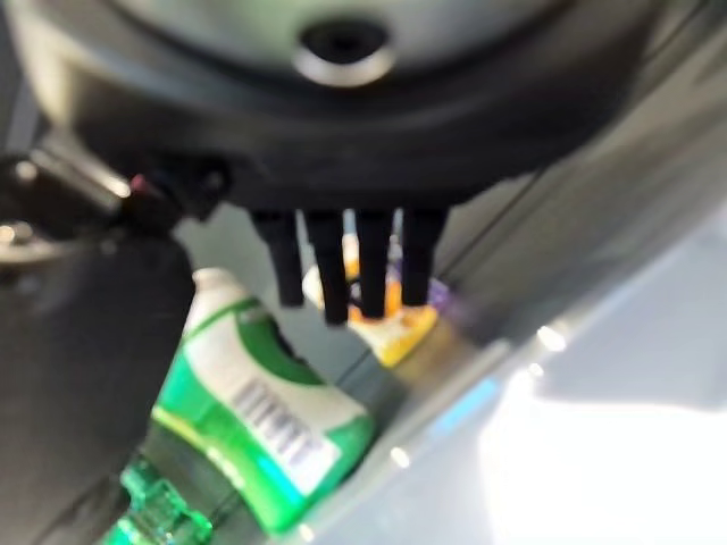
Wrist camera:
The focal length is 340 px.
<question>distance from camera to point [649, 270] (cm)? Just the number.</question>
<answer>6.3</answer>
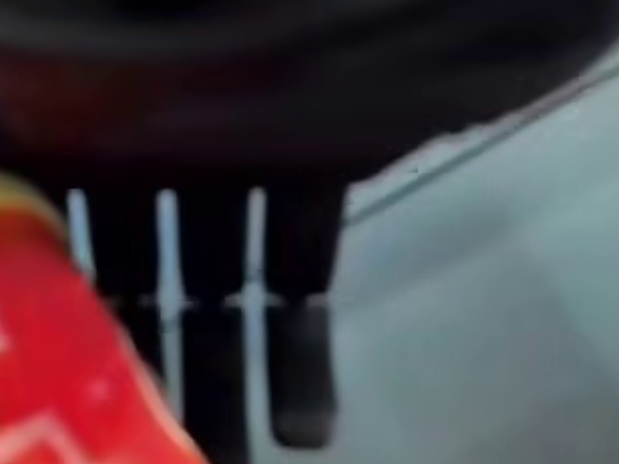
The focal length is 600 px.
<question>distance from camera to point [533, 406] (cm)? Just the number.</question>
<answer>24.7</answer>
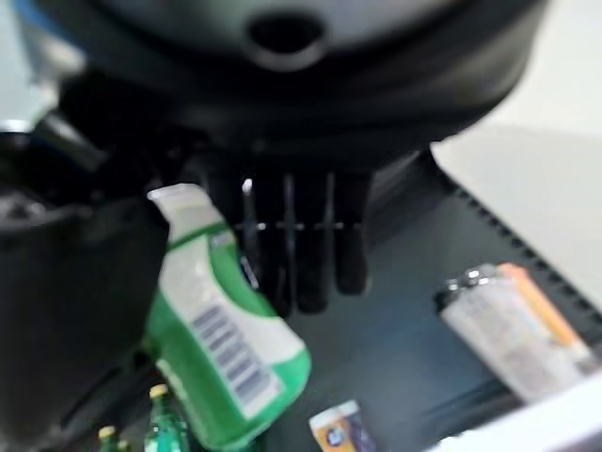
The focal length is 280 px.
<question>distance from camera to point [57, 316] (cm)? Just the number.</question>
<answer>6.0</answer>
